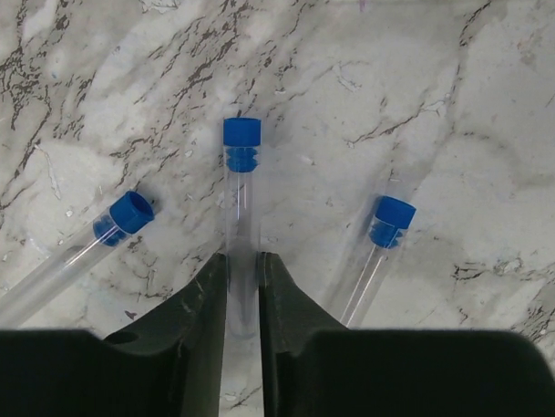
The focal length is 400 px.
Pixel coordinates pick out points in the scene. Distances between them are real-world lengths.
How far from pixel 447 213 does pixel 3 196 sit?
16.5 cm

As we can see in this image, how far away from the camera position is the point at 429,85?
139 mm

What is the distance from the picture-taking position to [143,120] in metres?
0.134

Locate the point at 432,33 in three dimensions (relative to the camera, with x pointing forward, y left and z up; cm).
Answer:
(13.4, -5.2, 5.9)

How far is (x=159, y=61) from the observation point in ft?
0.423

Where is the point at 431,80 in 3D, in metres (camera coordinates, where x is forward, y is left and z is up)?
(0.139, -0.054, 0.044)

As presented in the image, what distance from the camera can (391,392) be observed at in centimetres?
3.2

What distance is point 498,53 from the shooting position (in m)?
0.138

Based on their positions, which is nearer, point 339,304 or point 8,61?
point 8,61

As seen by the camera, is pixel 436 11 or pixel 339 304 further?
pixel 339 304

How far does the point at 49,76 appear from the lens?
127mm

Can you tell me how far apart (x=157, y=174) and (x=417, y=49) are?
0.100 meters

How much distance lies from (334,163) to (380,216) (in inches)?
1.00

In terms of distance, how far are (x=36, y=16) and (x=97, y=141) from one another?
0.042 metres

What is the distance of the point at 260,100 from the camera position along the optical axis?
136mm

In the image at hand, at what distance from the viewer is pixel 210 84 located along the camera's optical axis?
0.133 metres

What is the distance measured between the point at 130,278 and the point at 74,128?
0.193ft

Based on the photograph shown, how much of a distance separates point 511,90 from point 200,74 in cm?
11.0

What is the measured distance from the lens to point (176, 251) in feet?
0.488

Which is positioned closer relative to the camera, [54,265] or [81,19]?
[81,19]

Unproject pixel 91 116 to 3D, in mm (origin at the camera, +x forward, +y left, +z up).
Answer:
(132, 63, 31)
